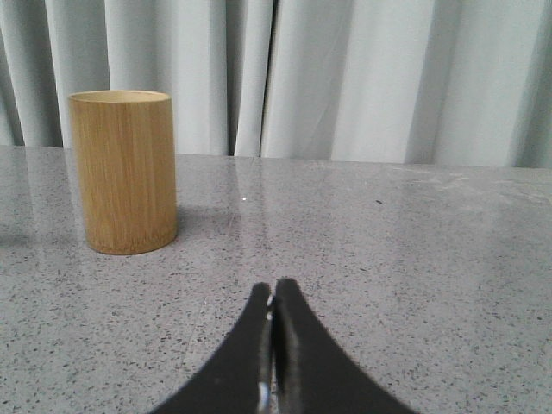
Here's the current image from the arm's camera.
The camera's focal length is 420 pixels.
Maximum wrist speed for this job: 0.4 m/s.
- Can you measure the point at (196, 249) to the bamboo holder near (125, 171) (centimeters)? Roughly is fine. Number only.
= 9
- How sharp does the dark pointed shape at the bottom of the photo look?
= Blurry, out of focus
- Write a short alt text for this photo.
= Wooden cylinder on a speckled grey surface
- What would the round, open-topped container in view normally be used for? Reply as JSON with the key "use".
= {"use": "holding things such as utensils or pens"}
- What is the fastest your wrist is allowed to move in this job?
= My wrist may move at up to 0.4 m/s.
